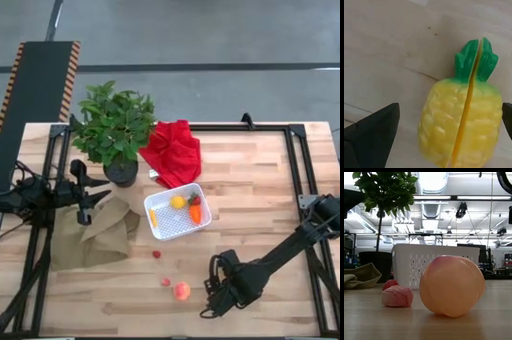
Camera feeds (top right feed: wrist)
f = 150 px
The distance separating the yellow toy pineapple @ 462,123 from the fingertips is 3.2 centimeters.
